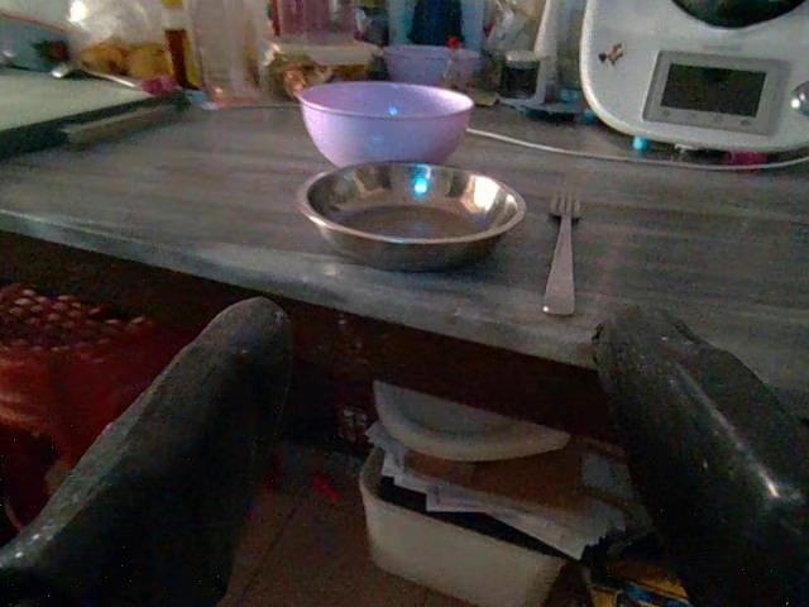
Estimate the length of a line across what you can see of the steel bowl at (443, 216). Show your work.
Real span ≈ 12.5 cm
Edges: (307, 216), (522, 216)
Span in the image = 522 - 307 = 215 px
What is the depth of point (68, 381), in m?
0.59
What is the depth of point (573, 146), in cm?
56.9
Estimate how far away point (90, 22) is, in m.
0.64
